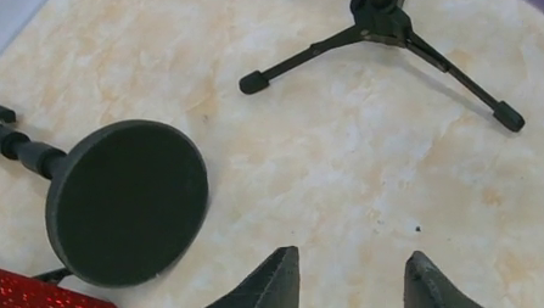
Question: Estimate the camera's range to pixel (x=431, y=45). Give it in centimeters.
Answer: Pixel (x=431, y=45) sits about 39 cm away.

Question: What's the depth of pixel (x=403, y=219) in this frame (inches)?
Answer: Depth: 13 in.

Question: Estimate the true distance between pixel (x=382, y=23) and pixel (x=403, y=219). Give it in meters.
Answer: Just about 0.14 m.

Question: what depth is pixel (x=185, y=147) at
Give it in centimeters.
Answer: Close to 37 cm.

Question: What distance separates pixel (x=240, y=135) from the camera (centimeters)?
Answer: Close to 42 cm.

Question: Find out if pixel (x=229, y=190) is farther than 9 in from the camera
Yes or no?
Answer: Yes.

